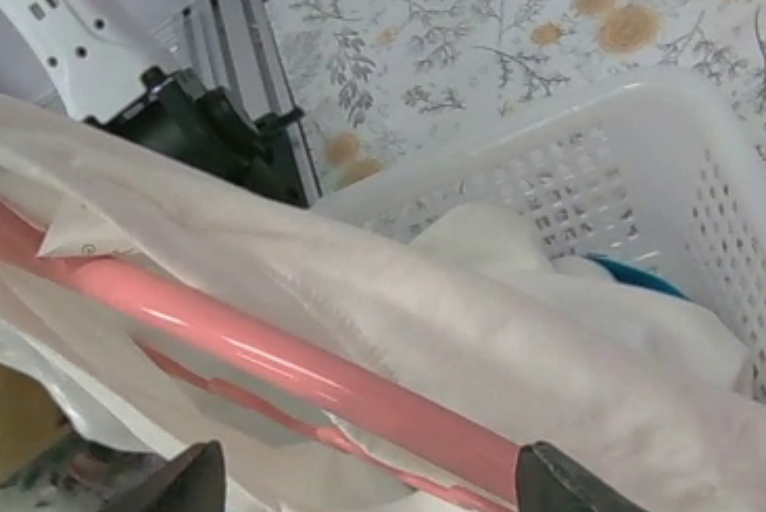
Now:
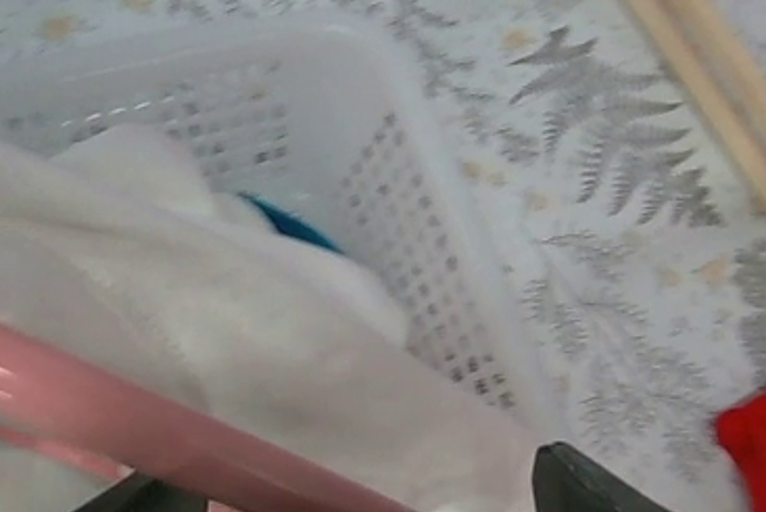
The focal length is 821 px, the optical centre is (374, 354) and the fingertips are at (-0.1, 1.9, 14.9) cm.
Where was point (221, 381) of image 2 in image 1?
[404, 354]
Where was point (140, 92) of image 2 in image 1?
[482, 177]
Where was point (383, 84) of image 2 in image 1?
[696, 124]
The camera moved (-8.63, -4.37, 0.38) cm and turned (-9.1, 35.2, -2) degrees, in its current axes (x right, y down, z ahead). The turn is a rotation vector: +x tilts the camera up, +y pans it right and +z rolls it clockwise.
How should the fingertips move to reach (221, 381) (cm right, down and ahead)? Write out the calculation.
In image 1: (404, 354)
Lens distortion: small
Corrected for the turn = (404, 354) rotated by (9.1, -35.2, 2) degrees = (-164, 196)
Parallax in x = -164 - 221 = -385 px
Pixels from centre = -164 - 374 = -538 px
Depth = (focal length × move right - pixels from centre × move ahead) / parallax = (821 × (-8.63) - (-538) × 0.38) / (-385) = (-7085.23 - (-204.44)) / (-385) = -6880.79 / (-385) = 17.9 cm
Right of the camera = (x - centre x) × depth / focal length = (221 - 374) × 17.9 / 821 = -3.3 cm
Down from the camera = (y - centre y) × depth / focal length = (381 - 354) × 17.9 / 821 = 0.6 cm
From the fingertips = (right, down, depth) - fingertips = (-3.3, 0.6, 17.9) - (-0.1, 1.9, 14.9) = (-3.2, -1.3, 3.0) cm
If I closed now, would that point be between the fingertips? no
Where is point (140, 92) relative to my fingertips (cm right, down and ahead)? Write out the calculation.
In image 1: (482, 177)
Lens distortion: small
Corrected for the turn = (482, 177) rotated by (9.1, -35.2, 2) degrees = (-57, -6)
Parallax in x = -57 - 140 = -197 px
Pixels from centre = -57 - 374 = -431 px
Depth = (focal length × move right - pixels from centre × move ahead) / parallax = (821 × (-8.63) - (-431) × 0.38) / (-197) = (-7085.23 - (-163.78)) / (-197) = -6921.45 / (-197) = 35.1 cm
Right of the camera = (x - centre x) × depth / focal length = (140 - 374) × 35.1 / 821 = -10.0 cm
Down from the camera = (y - centre y) × depth / focal length = (92 - 354) × 35.1 / 821 = -11.2 cm
From the fingertips = (right, down, depth) - fingertips = (-10.0, -11.2, 35.1) - (-0.1, 1.9, 14.9) = (-9.9, -13.1, 20.2) cm
If I closed now, would that point be between the fingertips? no
